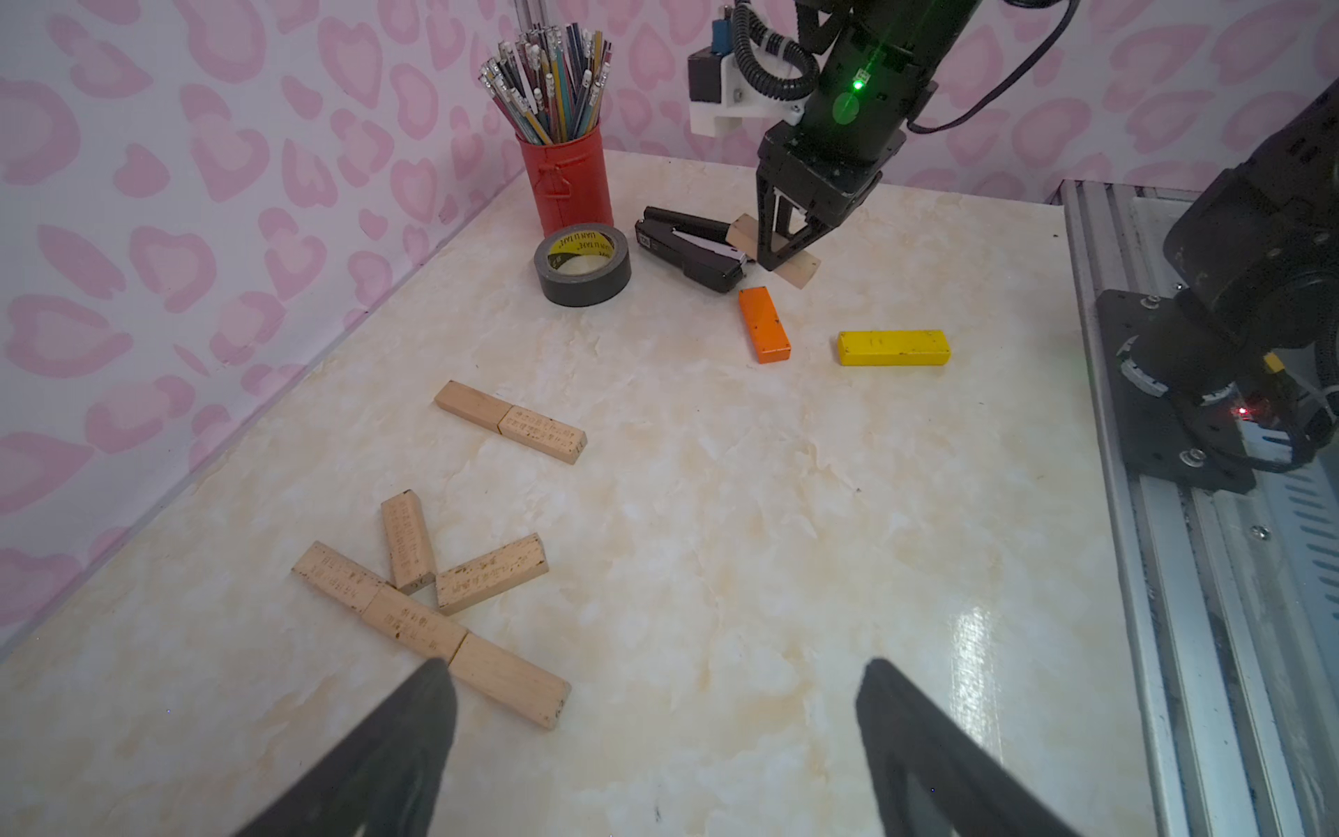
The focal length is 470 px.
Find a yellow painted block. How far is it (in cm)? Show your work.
Pixel: (893, 347)
Endpoints: (836, 348), (950, 348)
Size in pixels = 950 − 836 = 114 px
True size ≈ 9.7 cm
Distance = focal length × true size ÷ size in pixels = 470 × 9.7 ÷ 114 = 40.0 cm
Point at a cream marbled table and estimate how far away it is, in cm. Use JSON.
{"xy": [724, 522], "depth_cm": 35.1}
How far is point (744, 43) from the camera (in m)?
0.267
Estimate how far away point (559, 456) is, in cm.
39.4
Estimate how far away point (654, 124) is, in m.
0.726
